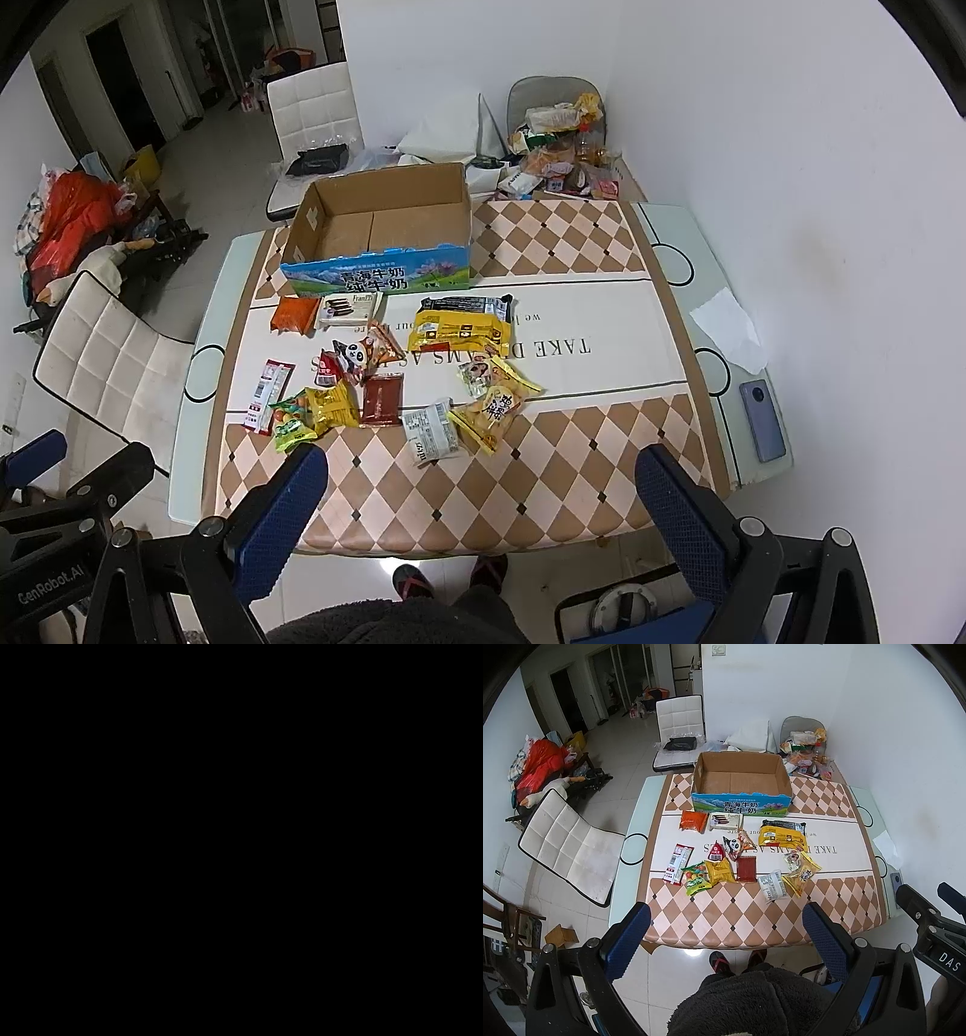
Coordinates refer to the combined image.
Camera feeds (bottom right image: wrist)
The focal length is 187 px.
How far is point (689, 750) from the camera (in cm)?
100.8
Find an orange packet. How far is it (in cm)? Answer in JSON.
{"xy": [693, 820], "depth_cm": 46.0}
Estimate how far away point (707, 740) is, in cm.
100.6
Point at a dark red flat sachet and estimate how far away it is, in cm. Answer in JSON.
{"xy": [747, 868], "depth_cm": 42.4}
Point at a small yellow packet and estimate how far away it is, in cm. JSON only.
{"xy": [721, 872], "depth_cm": 40.3}
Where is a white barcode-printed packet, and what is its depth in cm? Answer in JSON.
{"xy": [773, 885], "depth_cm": 39.6}
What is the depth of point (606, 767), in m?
1.655
